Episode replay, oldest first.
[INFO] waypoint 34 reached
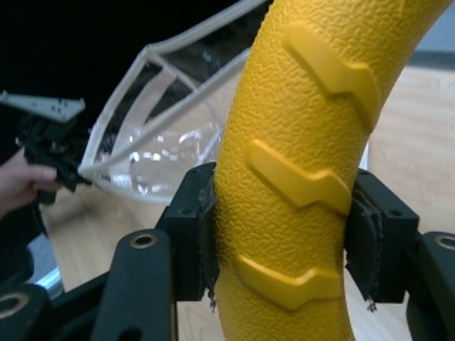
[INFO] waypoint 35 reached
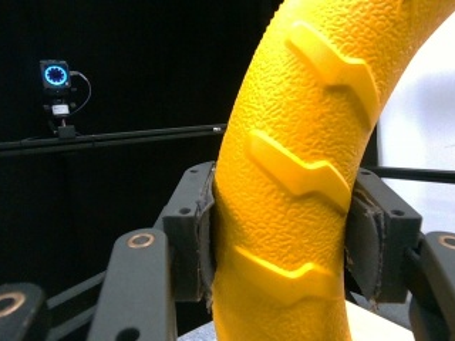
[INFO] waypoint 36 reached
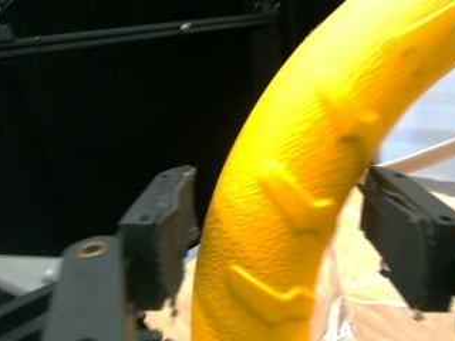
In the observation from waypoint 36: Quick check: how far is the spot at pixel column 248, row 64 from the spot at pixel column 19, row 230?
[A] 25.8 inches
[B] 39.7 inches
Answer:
B
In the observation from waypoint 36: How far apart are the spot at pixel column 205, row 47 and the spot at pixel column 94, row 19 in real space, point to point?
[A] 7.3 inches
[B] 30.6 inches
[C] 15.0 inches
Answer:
C
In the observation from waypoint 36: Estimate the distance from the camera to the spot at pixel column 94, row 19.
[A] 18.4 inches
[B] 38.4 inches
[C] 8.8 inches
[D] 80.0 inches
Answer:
B
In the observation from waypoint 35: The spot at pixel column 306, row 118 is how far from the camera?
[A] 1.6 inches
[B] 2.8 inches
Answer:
B
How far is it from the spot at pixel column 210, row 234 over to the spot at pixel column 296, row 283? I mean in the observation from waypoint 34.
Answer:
1.0 inches
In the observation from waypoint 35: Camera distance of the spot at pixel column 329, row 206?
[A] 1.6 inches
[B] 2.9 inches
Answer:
B
